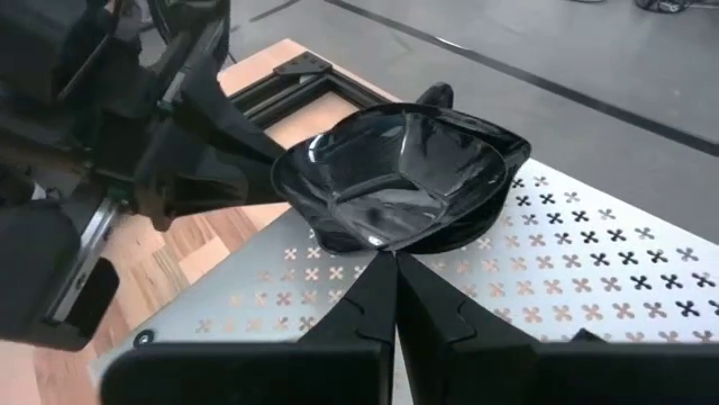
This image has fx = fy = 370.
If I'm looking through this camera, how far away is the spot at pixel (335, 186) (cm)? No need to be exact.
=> 16 cm.
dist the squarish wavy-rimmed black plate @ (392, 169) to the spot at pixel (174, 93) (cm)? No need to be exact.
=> The distance is about 10 cm.
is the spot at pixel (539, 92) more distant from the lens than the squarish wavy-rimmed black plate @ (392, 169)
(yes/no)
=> yes
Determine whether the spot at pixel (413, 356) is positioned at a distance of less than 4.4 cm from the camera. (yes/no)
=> no
